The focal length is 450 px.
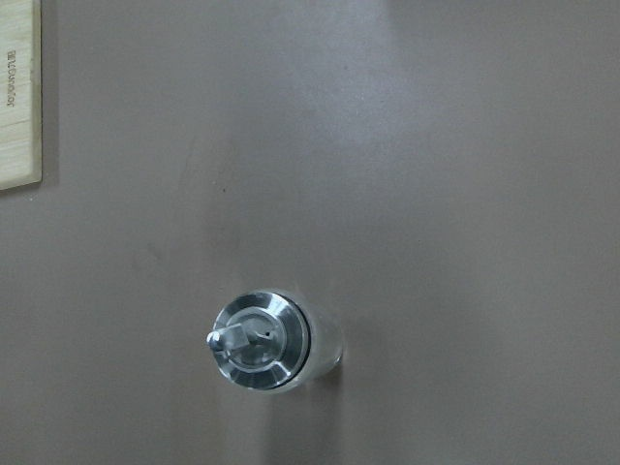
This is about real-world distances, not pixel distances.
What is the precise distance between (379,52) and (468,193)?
0.17 m

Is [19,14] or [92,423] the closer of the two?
[92,423]

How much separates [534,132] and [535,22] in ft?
0.38

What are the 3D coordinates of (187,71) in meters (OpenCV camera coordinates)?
(-0.131, -0.170, 0.476)

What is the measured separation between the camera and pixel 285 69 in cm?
46.0

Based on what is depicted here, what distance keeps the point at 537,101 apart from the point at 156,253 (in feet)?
1.27

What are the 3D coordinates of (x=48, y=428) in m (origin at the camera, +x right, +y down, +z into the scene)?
(-0.240, 0.181, 0.409)

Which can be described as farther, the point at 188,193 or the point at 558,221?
the point at 188,193

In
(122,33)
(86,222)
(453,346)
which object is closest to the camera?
(453,346)

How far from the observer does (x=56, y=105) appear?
0.49 metres

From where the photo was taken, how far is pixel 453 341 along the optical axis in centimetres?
37.7

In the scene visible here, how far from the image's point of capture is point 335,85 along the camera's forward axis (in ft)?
1.47

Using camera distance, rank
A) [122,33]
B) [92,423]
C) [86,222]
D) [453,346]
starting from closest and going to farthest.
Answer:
[453,346] → [92,423] → [86,222] → [122,33]

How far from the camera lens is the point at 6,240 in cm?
46.0

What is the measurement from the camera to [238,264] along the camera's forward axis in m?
0.42

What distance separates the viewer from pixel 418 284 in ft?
1.29

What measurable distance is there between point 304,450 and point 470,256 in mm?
218

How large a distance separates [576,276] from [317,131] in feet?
0.87

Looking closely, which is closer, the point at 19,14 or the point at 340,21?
the point at 340,21

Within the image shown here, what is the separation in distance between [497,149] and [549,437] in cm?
24.5

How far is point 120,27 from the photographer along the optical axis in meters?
0.50

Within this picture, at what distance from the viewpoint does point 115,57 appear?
49.3 centimetres

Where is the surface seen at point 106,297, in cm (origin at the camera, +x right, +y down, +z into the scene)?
(-19.7, 6.4, 43.0)
